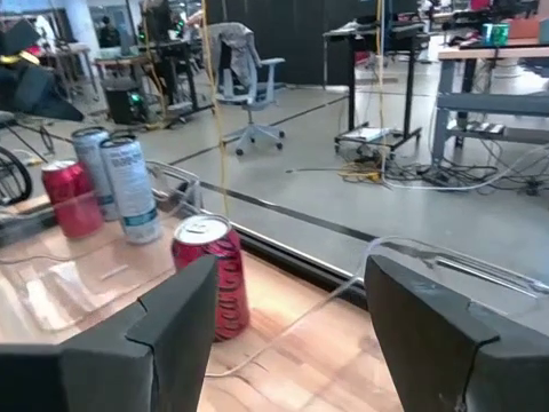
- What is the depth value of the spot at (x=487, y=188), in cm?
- 249.2 centimeters
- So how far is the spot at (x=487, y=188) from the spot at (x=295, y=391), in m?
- 2.584 meters
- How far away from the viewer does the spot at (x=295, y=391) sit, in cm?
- 32.2 centimeters
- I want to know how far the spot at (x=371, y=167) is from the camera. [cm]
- 293.3 centimeters
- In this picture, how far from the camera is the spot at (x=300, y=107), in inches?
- 193.5 inches
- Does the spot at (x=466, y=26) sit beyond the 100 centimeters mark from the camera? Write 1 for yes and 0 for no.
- 1
